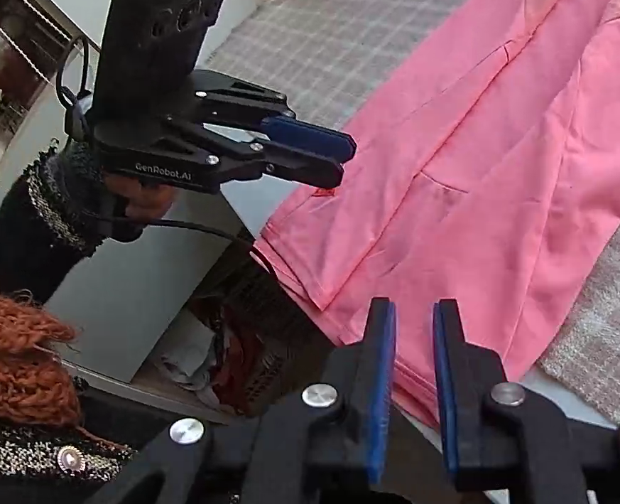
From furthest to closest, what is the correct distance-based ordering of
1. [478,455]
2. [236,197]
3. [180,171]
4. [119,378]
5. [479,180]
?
[119,378] → [236,197] → [479,180] → [180,171] → [478,455]

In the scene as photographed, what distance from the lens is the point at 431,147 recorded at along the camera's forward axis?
0.998ft

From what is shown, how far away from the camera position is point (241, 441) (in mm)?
75

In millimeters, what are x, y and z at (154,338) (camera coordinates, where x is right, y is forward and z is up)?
(-391, 1028, -216)

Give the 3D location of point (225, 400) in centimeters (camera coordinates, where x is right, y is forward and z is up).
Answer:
(-25.6, 119.8, -42.4)

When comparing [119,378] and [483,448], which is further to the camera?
[119,378]

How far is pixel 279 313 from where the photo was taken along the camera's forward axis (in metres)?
1.165

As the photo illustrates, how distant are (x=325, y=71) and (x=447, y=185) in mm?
252

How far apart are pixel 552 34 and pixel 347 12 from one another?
30.6 cm

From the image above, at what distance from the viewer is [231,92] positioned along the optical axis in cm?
27.6

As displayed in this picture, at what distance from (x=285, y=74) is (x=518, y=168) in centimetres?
36.8

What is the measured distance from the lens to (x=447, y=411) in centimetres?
8.0

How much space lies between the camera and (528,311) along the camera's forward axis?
0.671 feet

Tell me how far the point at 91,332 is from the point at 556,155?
3.308 ft

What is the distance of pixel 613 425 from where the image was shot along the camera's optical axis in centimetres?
16.9

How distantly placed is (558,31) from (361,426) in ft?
1.138

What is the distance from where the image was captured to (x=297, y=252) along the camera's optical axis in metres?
0.346

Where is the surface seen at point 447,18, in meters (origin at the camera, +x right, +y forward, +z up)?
(0.126, 0.367, 0.226)

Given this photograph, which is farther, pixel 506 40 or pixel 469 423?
pixel 506 40

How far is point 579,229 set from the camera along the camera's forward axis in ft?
0.658

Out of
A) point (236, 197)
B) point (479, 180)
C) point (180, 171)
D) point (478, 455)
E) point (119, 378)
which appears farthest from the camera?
point (119, 378)

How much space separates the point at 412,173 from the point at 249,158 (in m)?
0.134

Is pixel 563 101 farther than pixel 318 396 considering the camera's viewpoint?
Yes
